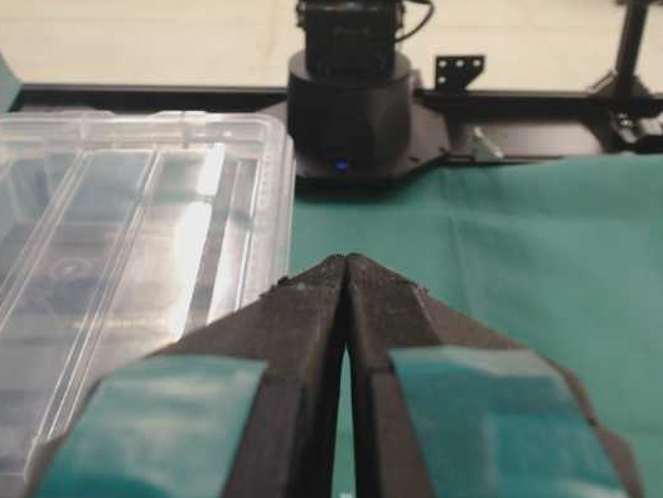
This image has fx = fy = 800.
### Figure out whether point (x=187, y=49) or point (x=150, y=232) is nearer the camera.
point (x=150, y=232)

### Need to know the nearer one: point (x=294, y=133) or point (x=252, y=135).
point (x=252, y=135)

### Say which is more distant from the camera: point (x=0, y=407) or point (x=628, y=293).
point (x=628, y=293)

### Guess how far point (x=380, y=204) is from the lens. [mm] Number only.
762

